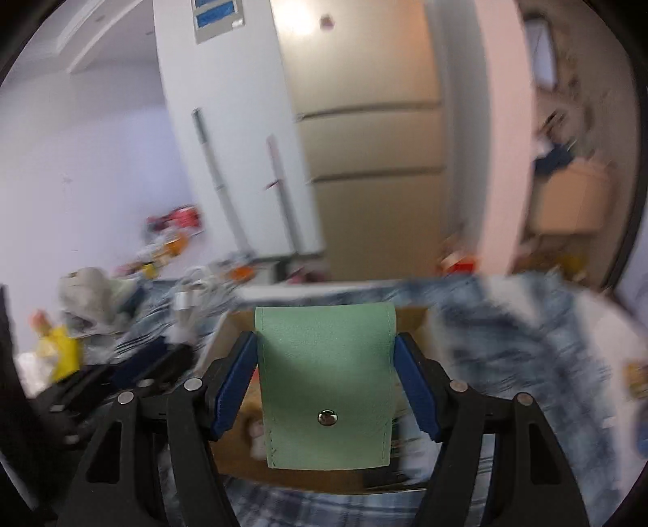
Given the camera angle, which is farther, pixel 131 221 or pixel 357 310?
pixel 131 221

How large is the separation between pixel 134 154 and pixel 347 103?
2713 mm

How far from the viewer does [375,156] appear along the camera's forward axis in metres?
0.815

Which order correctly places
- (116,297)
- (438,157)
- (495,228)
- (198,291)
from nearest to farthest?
(198,291) < (116,297) < (438,157) < (495,228)

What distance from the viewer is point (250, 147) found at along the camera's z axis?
1313 millimetres

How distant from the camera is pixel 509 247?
3.362ft

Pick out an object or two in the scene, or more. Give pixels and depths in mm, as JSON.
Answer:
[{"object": "green pouch", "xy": [326, 381], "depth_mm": 112}]

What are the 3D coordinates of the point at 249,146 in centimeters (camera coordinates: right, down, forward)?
(-44.0, -73.9, 130.8)

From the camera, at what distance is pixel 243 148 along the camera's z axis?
131.5 cm

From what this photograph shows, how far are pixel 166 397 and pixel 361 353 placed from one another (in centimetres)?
8.8

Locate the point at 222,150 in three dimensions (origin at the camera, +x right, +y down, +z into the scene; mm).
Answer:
(-624, -747, 1327)

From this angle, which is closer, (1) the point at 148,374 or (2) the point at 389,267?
(1) the point at 148,374

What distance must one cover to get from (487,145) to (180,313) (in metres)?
1.170

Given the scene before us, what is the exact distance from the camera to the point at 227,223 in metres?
1.657

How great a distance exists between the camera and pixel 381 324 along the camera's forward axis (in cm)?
11.6

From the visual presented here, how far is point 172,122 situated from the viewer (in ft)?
3.940

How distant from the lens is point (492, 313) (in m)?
0.245

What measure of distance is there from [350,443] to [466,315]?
0.772 ft
